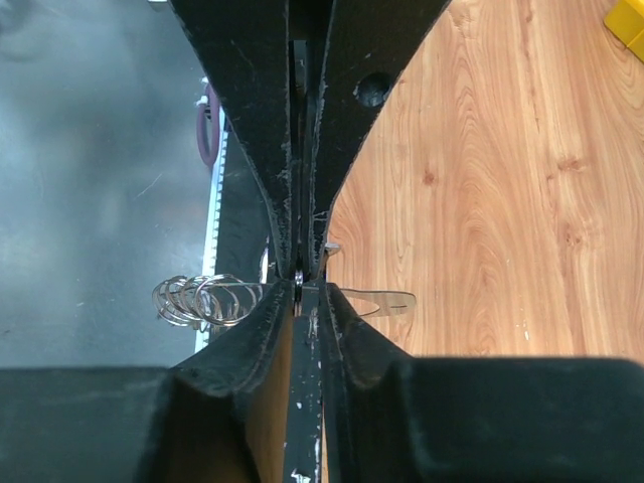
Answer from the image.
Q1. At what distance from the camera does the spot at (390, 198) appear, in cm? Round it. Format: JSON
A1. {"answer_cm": 49}

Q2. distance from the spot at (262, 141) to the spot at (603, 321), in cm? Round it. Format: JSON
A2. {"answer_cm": 49}

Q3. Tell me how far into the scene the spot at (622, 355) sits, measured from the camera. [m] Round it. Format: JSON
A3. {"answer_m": 0.45}

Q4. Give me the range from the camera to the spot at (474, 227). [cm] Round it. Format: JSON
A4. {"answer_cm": 49}

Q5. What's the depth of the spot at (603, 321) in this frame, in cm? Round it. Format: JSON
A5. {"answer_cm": 46}

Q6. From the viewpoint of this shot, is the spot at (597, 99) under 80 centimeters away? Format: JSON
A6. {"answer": true}

